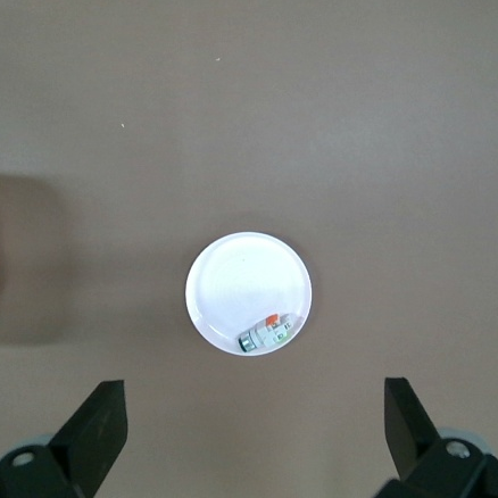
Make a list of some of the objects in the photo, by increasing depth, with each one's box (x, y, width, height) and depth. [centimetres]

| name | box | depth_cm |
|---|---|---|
| small white bottle | [238, 314, 56, 38] | 63.8 |
| white round plate | [185, 232, 127, 124] | 65.6 |

